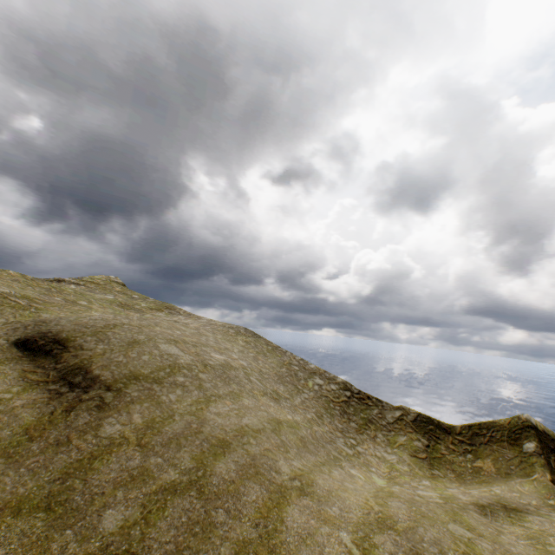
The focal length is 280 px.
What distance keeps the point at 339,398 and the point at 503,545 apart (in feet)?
61.3

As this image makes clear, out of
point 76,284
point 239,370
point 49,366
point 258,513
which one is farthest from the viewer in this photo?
point 76,284

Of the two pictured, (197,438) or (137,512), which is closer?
(137,512)

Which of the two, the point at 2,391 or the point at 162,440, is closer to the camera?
the point at 162,440

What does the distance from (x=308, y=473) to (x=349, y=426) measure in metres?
14.9

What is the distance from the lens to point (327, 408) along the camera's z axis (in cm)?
2675

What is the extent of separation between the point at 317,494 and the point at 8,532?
31.7 feet

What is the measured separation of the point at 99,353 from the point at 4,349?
510cm

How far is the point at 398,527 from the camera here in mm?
9492

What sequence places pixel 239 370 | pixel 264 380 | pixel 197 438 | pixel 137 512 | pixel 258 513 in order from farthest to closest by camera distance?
pixel 264 380 → pixel 239 370 → pixel 197 438 → pixel 258 513 → pixel 137 512

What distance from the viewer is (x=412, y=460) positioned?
74.9ft

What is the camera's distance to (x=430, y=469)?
22.3 m

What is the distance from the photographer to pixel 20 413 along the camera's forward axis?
1140cm

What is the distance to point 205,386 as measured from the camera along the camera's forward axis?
16.8 meters

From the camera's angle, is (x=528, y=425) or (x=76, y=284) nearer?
(x=528, y=425)

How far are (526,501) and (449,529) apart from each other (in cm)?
1240

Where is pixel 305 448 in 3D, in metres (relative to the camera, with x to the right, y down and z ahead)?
(1.62, 9.85, 15.95)

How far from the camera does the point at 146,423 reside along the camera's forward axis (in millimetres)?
12195

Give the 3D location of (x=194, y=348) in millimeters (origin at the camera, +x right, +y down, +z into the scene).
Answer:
(-6482, 5531, 21719)

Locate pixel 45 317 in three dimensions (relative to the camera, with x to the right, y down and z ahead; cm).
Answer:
(-1851, 322, 2214)

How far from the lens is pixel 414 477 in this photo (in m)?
20.1

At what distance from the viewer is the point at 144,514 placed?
853 centimetres

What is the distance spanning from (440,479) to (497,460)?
231 inches
